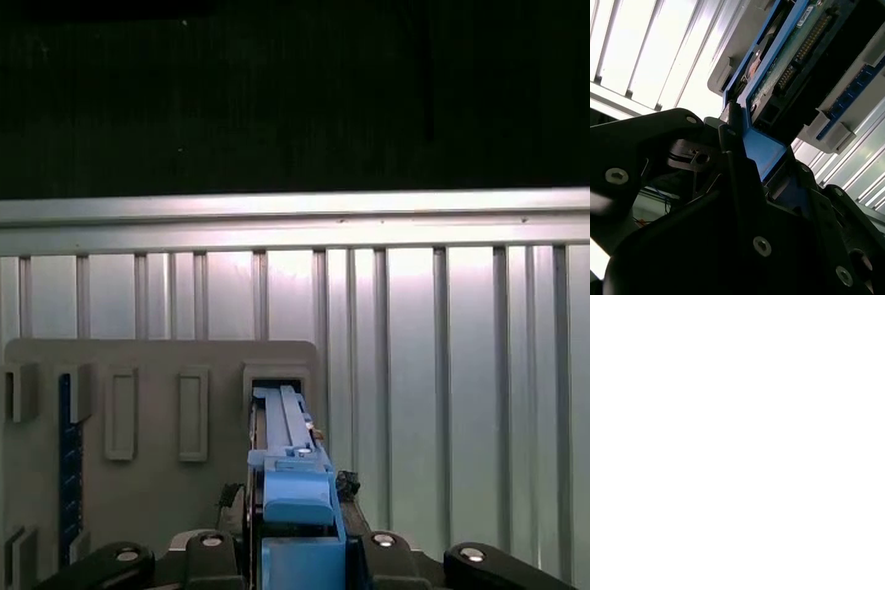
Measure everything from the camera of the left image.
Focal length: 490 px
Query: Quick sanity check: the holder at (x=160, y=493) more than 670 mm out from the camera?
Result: no
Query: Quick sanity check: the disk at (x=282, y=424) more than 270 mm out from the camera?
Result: no
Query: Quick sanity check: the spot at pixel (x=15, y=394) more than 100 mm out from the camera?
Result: yes
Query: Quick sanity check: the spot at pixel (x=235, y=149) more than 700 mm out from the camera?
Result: yes
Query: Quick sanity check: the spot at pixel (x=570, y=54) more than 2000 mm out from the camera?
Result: no
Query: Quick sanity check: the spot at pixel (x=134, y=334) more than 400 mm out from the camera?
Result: no
